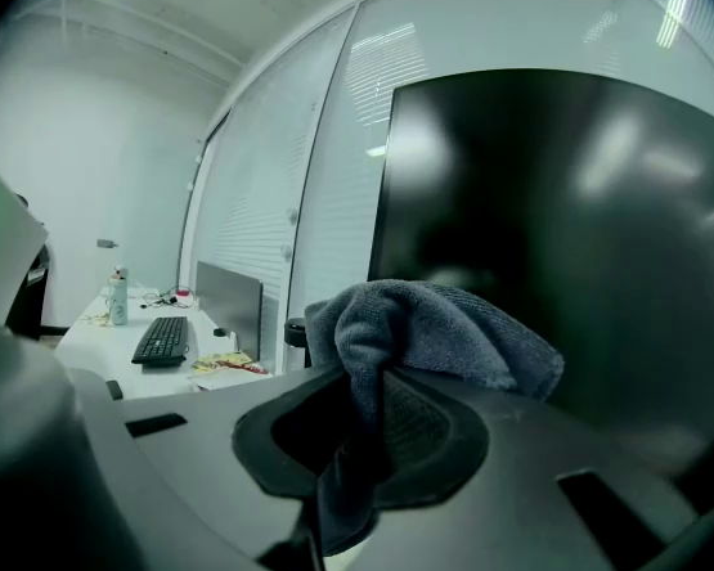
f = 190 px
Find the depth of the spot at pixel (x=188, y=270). approximately 1325 mm
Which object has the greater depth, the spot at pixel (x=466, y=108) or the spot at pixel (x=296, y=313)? the spot at pixel (x=296, y=313)
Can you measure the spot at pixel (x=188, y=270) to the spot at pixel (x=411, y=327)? approximately 1888 mm
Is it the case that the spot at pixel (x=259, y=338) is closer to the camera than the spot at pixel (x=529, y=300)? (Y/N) N
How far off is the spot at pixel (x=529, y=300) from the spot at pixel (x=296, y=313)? approximately 456 mm
